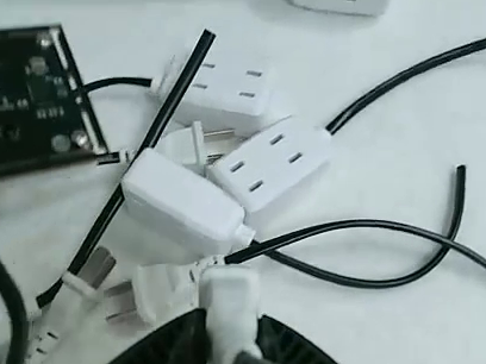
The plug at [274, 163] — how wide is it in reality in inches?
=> 1
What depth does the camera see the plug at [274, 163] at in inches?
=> 9
